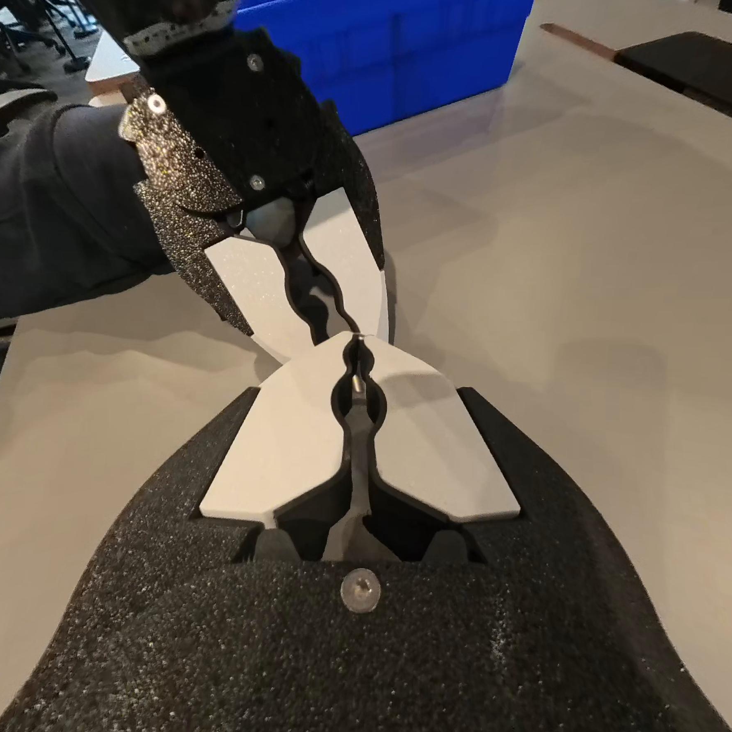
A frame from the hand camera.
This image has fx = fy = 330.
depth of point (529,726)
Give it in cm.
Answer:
The photo places point (529,726) at a depth of 3.8 cm.
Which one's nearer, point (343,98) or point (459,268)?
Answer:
Of point (343,98) and point (459,268), the lower depth value goes to point (459,268).
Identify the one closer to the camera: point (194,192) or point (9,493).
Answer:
In this photo, of point (194,192) and point (9,493), the one closer to the camera is point (194,192).
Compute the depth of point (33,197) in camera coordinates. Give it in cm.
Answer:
Point (33,197) sits 18.6 cm from the camera.
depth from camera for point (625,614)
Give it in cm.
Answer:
The camera's distance to point (625,614) comes out to 5.0 cm.
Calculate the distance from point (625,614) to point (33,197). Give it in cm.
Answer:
The real-world distance between point (625,614) and point (33,197) is approximately 29.7 cm.
